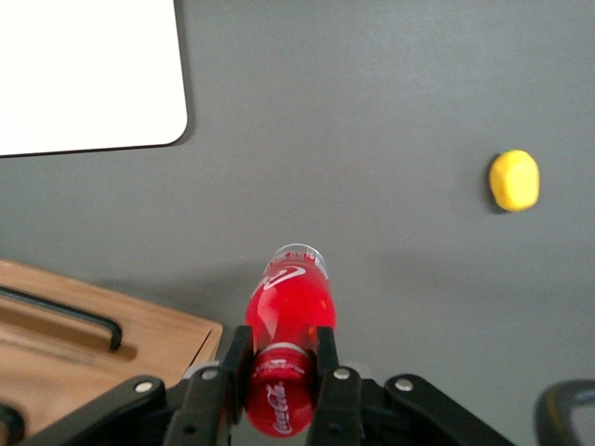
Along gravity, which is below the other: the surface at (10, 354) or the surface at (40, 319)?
The surface at (40, 319)
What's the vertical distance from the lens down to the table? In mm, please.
495 mm
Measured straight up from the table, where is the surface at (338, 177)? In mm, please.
0 mm
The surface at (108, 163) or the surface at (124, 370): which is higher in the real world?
The surface at (124, 370)
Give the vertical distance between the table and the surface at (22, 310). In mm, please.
111 mm
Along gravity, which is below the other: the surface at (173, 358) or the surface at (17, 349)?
The surface at (173, 358)
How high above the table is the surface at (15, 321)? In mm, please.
134 mm
